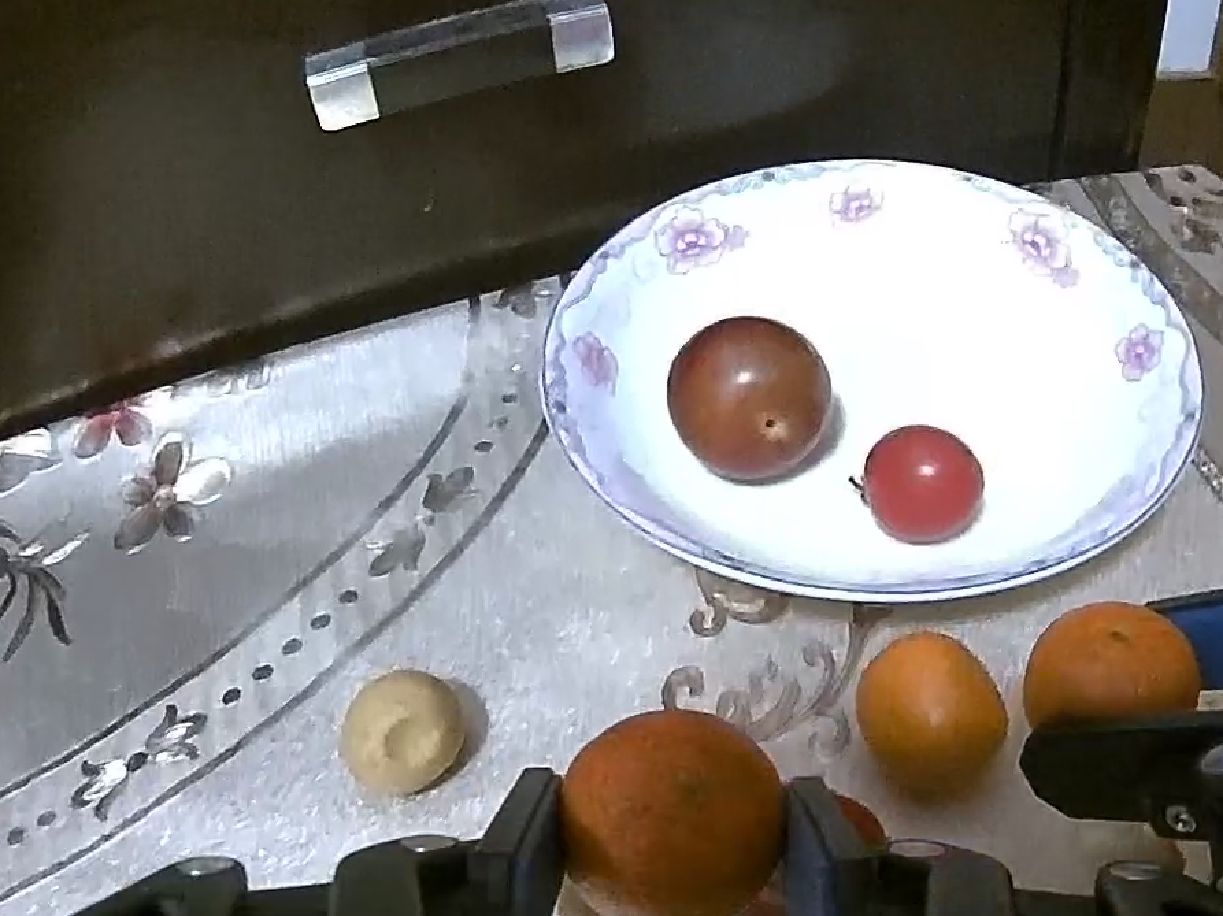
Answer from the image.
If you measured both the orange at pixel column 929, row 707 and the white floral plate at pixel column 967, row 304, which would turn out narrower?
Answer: the orange
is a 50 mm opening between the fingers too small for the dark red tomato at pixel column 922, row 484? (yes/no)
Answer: no
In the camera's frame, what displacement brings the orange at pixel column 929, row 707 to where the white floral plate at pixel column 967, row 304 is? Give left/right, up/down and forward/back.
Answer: 40 mm right; 110 mm up; 103 mm forward
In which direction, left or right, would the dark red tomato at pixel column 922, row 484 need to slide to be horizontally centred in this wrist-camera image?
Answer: left
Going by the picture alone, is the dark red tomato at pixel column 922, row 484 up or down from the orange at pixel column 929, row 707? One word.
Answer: up
